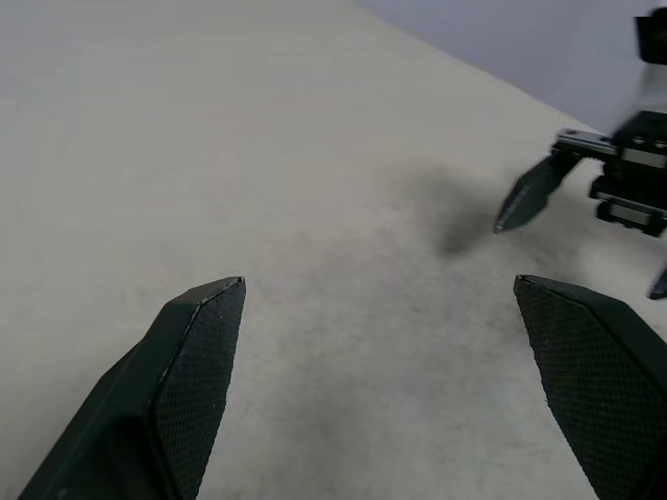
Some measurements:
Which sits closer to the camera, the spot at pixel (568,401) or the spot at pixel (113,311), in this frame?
The nearer one is the spot at pixel (568,401).
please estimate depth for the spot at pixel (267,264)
It's about 7.9 in away.
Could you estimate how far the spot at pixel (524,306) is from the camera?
Depth: 4.0 in.
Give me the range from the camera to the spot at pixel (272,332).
6.8 in or so.
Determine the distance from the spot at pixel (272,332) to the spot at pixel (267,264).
About 1.6 in apart.
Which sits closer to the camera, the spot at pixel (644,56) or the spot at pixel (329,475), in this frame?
The spot at pixel (329,475) is closer to the camera.
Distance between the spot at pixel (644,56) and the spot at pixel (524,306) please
approx 7.4 in
